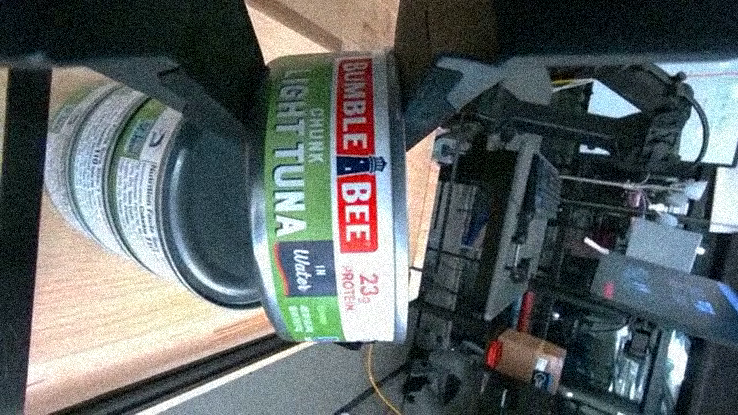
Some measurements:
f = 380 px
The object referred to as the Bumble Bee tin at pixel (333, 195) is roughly 7.0 cm long.
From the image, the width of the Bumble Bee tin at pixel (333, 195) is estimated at 3.2 cm.
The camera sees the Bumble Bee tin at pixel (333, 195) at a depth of 7.6 cm.
